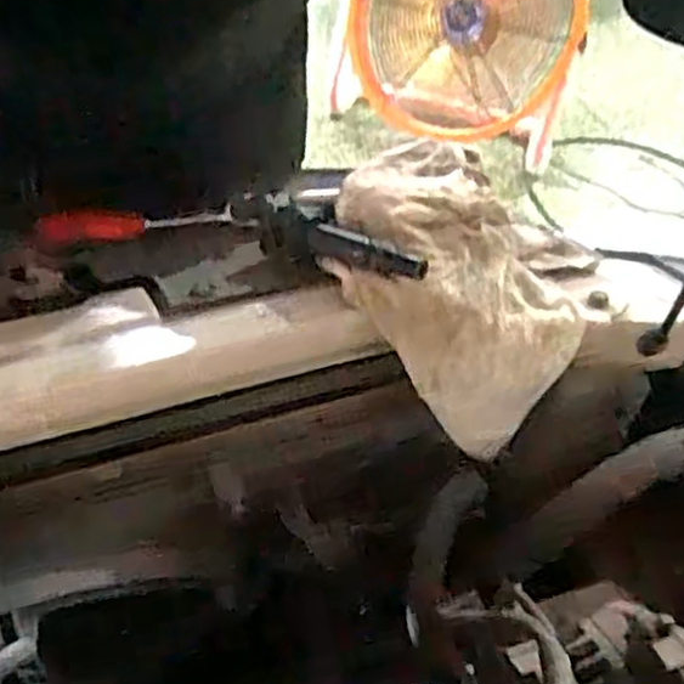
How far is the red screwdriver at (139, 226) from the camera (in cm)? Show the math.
Edge pixels: (36, 237), (250, 220)
Real size across the view ≈ 17.5 cm
Size in the image = √((250 - 36)² + (237 - 220)²) = 215 px
Focal length ≈ 810 px
Depth = focal length · real size / size in the image = 810 · 17.5 / 215 = 65.9 cm
